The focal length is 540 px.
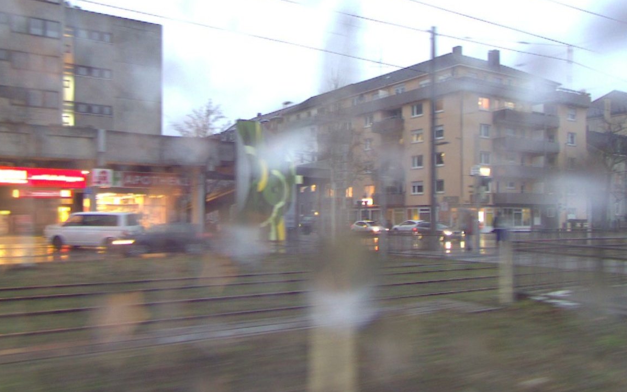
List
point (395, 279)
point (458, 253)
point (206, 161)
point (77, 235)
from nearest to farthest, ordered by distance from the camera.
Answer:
1. point (395, 279)
2. point (458, 253)
3. point (77, 235)
4. point (206, 161)

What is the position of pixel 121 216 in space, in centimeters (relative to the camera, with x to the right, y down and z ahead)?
(-970, 99, 2639)

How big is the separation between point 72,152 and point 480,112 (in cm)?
4232

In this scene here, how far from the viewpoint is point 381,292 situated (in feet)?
31.5

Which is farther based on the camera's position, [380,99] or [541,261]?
[380,99]

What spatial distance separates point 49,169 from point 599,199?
2626 inches

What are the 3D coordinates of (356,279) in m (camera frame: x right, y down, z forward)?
(0.89, 1.70, 11.62)

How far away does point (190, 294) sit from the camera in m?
9.08

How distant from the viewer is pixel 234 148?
37989 millimetres

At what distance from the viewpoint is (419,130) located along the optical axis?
6163 cm

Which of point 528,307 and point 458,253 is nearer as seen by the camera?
point 528,307

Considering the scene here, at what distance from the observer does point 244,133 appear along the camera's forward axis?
38.1 m

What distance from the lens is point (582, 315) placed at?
786 cm

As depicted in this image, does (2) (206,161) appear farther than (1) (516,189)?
No

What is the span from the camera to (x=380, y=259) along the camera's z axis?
55.0 ft

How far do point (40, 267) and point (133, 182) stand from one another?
2227 centimetres

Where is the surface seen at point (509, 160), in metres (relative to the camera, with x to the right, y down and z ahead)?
(20.12, -3.54, 58.57)

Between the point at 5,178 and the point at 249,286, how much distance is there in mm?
25798

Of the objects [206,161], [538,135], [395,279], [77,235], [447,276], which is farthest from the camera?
[538,135]

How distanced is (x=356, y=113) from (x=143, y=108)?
89.5ft

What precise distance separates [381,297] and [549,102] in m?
62.0

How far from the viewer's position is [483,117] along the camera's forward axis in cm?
5883

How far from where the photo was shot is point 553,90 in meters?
63.7
